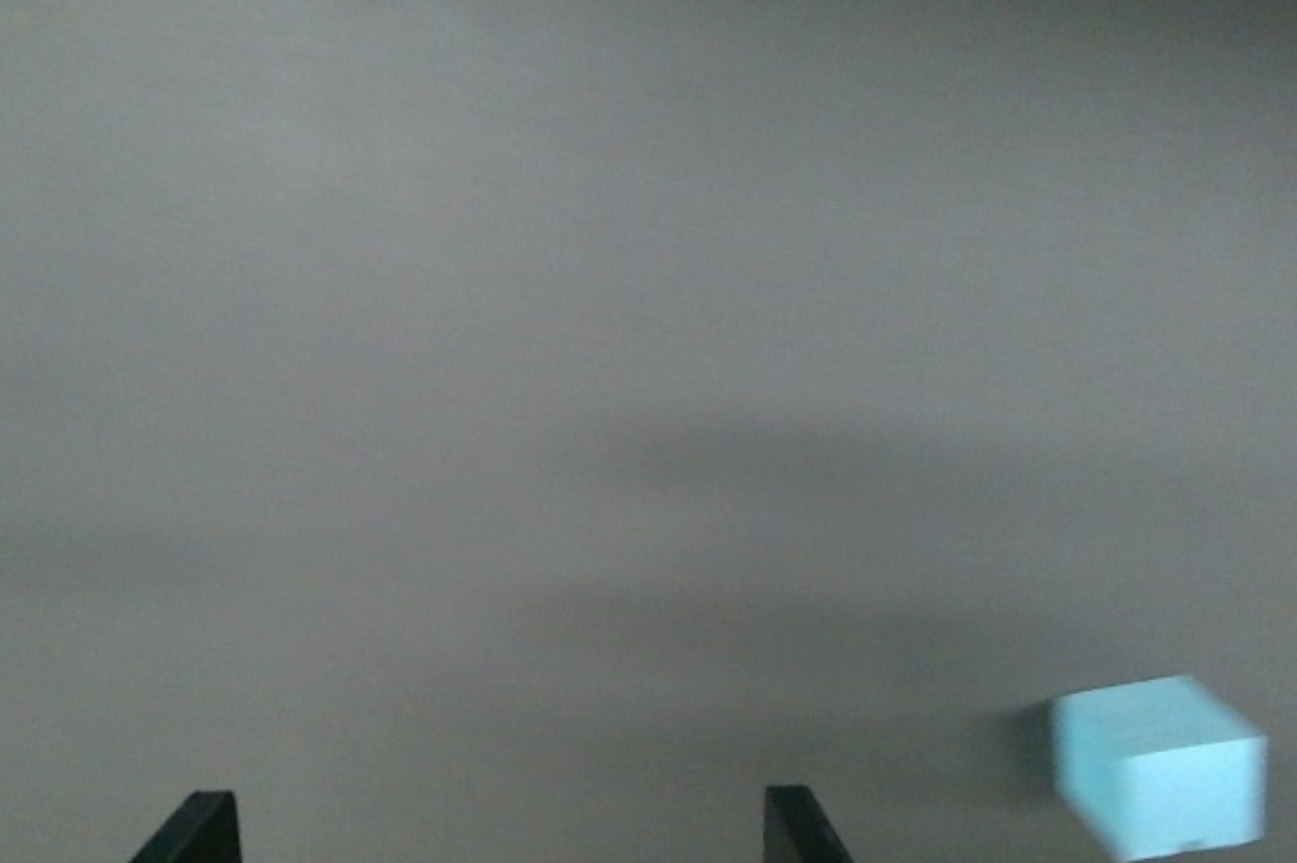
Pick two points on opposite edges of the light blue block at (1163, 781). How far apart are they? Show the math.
Physical size ≈ 8.2 cm
Opposite edges: (1148, 680), (1175, 852)
Size in the image = sqrt((1175 - 1148)^2 + (852 - 680)^2) = 174 px
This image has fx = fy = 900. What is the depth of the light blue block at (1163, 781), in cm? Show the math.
Depth = focal length * physical size / size in the image = 900 * 8.2 / 174 = 42.4 cm
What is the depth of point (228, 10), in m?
0.384
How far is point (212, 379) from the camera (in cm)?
43.0
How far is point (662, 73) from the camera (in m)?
0.386
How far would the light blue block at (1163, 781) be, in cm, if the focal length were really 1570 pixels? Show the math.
Depth = focal length * physical size / size in the image = 1570 * 8.2 / 174 = 74.0 cm
